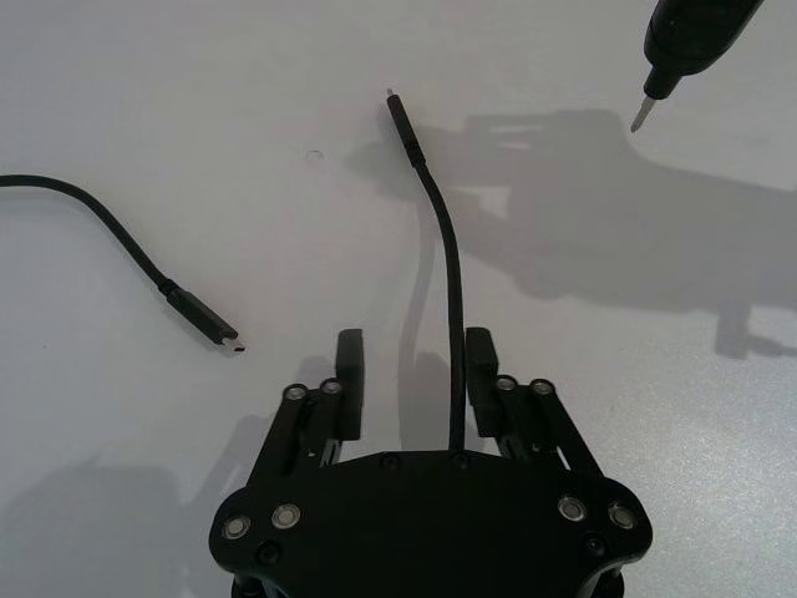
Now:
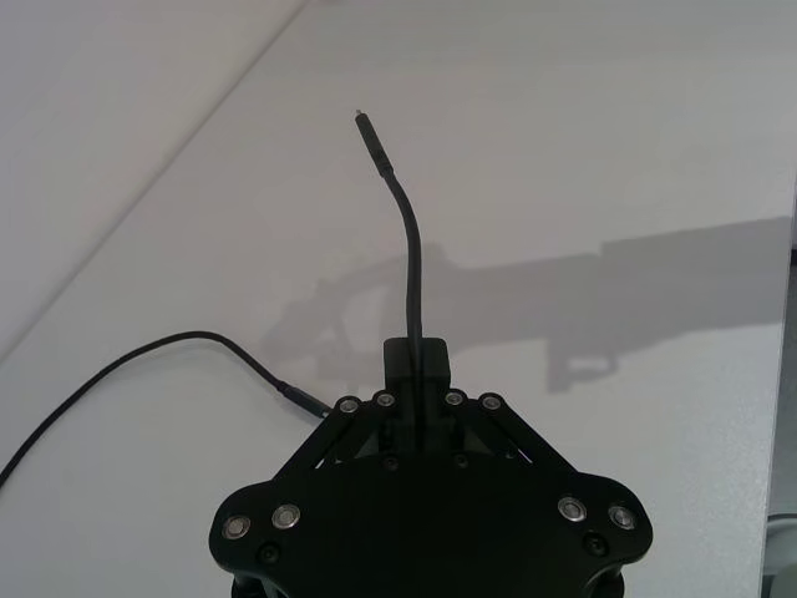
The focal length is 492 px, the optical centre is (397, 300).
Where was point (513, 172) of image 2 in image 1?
[572, 89]
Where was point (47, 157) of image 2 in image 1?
out of view
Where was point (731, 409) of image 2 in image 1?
[770, 506]
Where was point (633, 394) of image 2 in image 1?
[655, 454]
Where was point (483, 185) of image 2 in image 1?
[529, 94]
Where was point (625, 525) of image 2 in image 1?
on the gripper
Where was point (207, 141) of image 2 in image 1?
out of view
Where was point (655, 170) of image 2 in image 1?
[750, 146]
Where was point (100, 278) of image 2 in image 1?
out of view
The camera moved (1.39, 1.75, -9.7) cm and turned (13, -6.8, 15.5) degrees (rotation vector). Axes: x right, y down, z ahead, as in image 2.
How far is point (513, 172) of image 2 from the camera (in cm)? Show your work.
Match in image 1: (572, 89)
Lens distortion: small
With the camera's turn undone = (572, 89) rotated by (-13, 6.8, -15.5) degrees = (576, 160)
Shift in x = 576 − 513 = 63 px
Pixels from centre = 576 − 397 = 179 px
Depth = (focal length × move right − pixels from centre × move ahead) / shift = (492 × 1.39 − 179 × (-9.7)) / 63 = (683.88 − (-1736.3)) / 63 = 2420.18 / 63 = 38.4 cm
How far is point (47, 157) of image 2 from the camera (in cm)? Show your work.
Match in image 1: out of view, so can't triangulate
Estimated depth ≈ 37.5 cm
